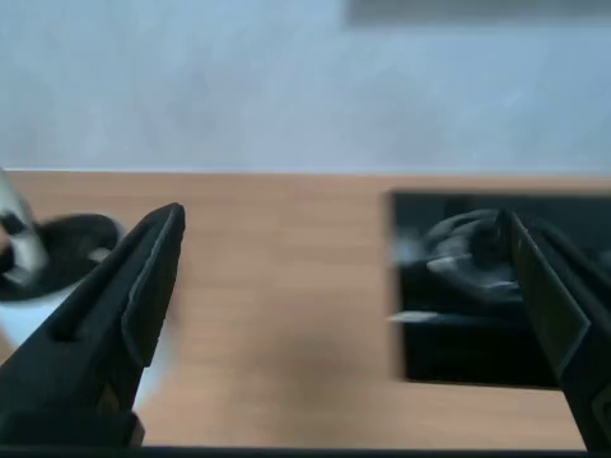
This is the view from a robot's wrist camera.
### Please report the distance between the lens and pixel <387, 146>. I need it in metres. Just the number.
0.852

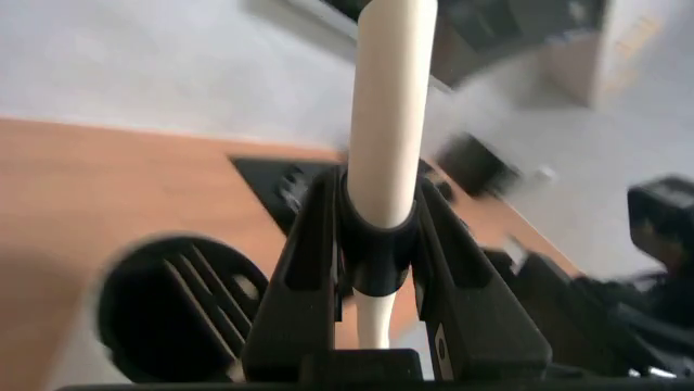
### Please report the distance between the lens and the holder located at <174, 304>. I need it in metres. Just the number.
0.247

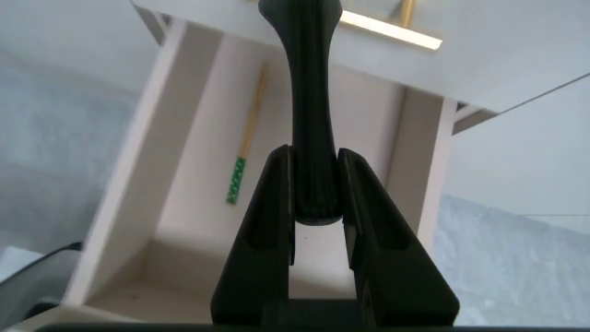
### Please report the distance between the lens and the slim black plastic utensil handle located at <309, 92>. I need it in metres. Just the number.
0.138

